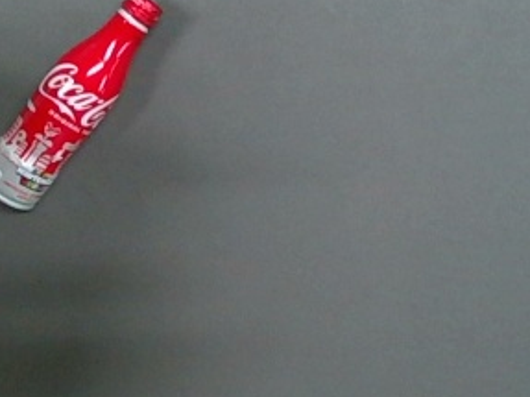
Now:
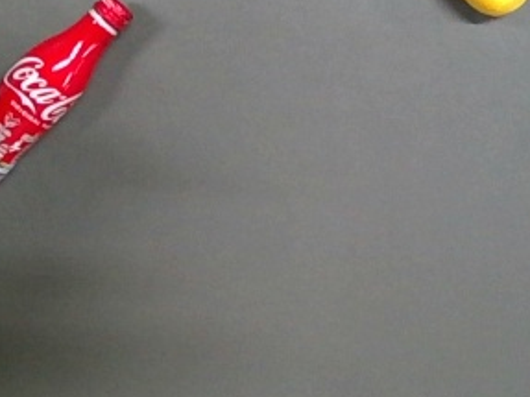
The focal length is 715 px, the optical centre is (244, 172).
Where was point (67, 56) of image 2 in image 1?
[101, 58]
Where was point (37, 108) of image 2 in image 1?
[76, 114]
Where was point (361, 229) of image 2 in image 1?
[414, 205]
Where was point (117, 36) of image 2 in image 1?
[148, 32]
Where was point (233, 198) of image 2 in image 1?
[281, 186]
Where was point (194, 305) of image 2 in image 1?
[252, 298]
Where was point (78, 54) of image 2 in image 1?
[111, 55]
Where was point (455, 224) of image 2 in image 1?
[510, 189]
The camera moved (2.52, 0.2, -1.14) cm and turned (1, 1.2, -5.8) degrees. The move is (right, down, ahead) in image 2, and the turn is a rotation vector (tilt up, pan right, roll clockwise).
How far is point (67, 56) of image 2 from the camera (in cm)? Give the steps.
In image 1: (101, 58)
Lens distortion: small
With the camera's turn undone = (101, 58) rotated by (-1, -1.2, 5.8) degrees = (97, 56)
Parallax in x = 97 − 67 = 30 px
Pixels from centre = 97 − 244 = -147 px
Depth = (focal length × move right − pixels from centre × move ahead) ÷ parallax = (715 × 2.52 − (-147) × (-1.14)) ÷ 30 = (1801.8 − 167.58) ÷ 30 = 1634.22 ÷ 30 = 54.5 cm
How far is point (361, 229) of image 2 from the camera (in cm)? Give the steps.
In image 1: (414, 205)
Lens distortion: small
With the camera's turn undone = (414, 205) rotated by (-1, -1.2, 5.8) degrees = (394, 234)
Parallax in x = 394 − 361 = 33 px
Pixels from centre = 394 − 244 = 150 px
Depth = (focal length × move right − pixels from centre × move ahead) ÷ parallax = (715 × 2.52 − 150 × (-1.14)) ÷ 33 = (1801.8 − (-171)) ÷ 33 = 1972.8 ÷ 33 = 59.8 cm
